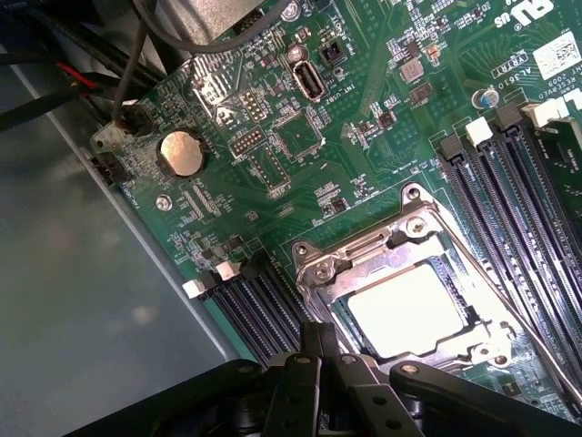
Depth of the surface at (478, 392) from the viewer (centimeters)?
approximately 8.7cm
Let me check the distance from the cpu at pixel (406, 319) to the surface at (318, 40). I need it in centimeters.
approximately 12.6cm
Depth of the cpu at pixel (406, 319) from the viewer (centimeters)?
approximately 16.4cm
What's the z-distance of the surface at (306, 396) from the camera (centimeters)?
approximately 8.6cm
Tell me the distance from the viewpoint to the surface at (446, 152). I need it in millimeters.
approximately 128mm
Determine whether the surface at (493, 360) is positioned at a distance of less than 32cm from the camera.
yes
